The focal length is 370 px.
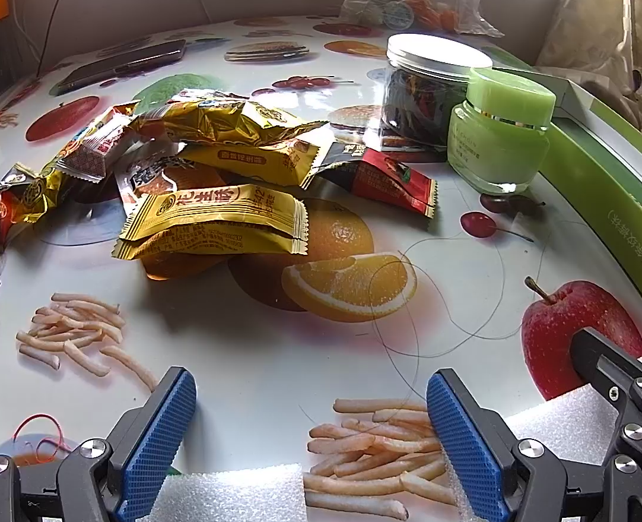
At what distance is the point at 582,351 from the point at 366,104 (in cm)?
22.2

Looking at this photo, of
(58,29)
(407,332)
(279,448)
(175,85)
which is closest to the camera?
(279,448)

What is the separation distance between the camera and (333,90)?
277 millimetres

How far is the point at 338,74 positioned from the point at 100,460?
1.089ft

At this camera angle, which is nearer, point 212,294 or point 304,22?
point 212,294

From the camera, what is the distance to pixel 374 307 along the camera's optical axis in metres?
0.142

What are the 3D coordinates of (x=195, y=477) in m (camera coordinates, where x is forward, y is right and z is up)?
(0.093, -0.038, -0.066)

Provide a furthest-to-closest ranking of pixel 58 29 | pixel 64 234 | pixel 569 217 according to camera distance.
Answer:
pixel 58 29
pixel 569 217
pixel 64 234

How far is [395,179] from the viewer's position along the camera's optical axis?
0.174 meters

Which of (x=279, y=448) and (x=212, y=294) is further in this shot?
(x=212, y=294)

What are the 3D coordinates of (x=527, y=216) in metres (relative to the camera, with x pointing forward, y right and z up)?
(0.183, 0.117, 0.026)

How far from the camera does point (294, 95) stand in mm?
268

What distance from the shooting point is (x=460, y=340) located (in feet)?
0.435

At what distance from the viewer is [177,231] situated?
0.444ft

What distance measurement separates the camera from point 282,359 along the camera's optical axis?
126 mm

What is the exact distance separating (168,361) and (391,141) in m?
0.184

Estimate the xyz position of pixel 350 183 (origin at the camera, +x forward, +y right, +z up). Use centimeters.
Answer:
(18.0, 1.5, 3.9)

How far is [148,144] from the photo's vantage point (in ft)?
0.690

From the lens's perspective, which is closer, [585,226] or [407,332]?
[407,332]

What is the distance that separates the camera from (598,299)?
14.7 cm

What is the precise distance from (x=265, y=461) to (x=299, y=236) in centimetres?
8.2

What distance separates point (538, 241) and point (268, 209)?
0.140m

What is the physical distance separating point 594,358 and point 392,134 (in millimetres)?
181
